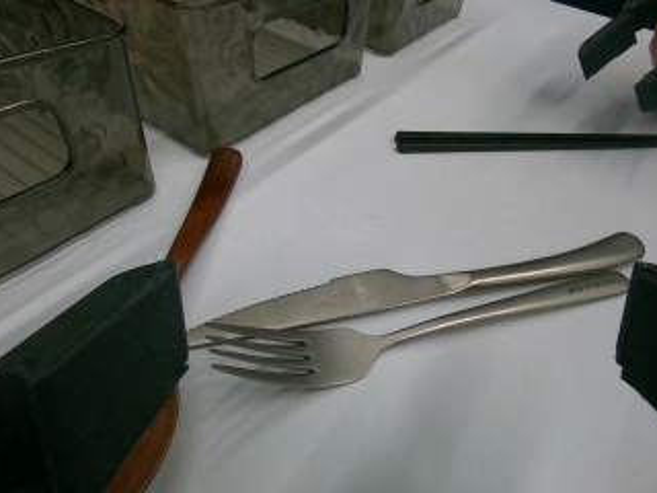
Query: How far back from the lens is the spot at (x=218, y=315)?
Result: 17.7 cm
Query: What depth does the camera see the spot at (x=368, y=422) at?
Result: 15.1 cm
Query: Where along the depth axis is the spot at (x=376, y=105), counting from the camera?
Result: 29.7 cm
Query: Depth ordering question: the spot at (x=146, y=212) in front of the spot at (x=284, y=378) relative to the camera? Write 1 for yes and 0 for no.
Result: 0
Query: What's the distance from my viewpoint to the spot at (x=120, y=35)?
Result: 16.8 cm
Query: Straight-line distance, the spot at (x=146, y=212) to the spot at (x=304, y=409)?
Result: 12.0 cm
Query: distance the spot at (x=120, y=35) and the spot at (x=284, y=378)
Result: 13.8 cm
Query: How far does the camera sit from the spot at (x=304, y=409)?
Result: 15.3 cm
